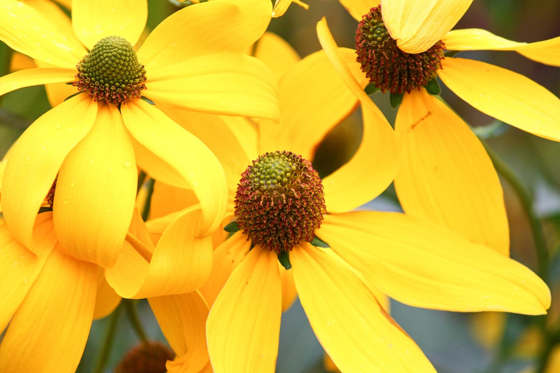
the spot at x=478, y=304 → the yellow petal @ x=433, y=265 length (cm) = 1.2
the yellow petal @ x=433, y=265 depth estimate (cm) = 17.9
nearer of the flower center disc floret @ x=280, y=201 and the spot at x=62, y=197 = spot at x=62, y=197
the spot at x=318, y=306 camera depth (cm) = 17.6
distance between the flower center disc floret @ x=280, y=201 and the spot at x=318, y=306 (cm) = 2.2
depth reading for the spot at x=478, y=304 (cm) = 17.2
the spot at x=419, y=295–the spot at x=62, y=197 distance (cm) = 7.0
the spot at x=419, y=295 camera range (cm) = 17.7
